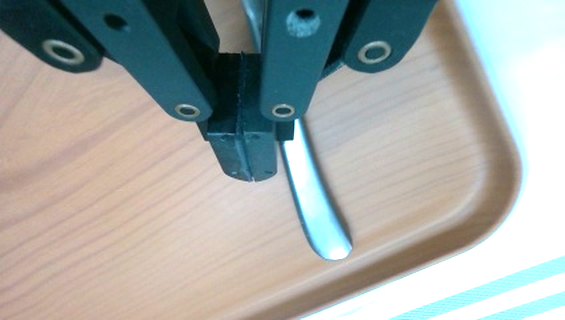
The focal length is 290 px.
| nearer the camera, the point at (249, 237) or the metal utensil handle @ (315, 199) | metal utensil handle @ (315, 199) |
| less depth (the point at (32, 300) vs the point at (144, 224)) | point at (144, 224) |
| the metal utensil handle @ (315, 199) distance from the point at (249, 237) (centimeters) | 4.8 |
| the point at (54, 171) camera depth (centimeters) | 13.3 |
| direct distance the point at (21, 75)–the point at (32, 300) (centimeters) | 13.8 |
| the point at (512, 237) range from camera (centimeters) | 13.1 |
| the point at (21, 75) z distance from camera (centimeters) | 11.6 |
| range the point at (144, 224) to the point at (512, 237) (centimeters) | 17.3 |
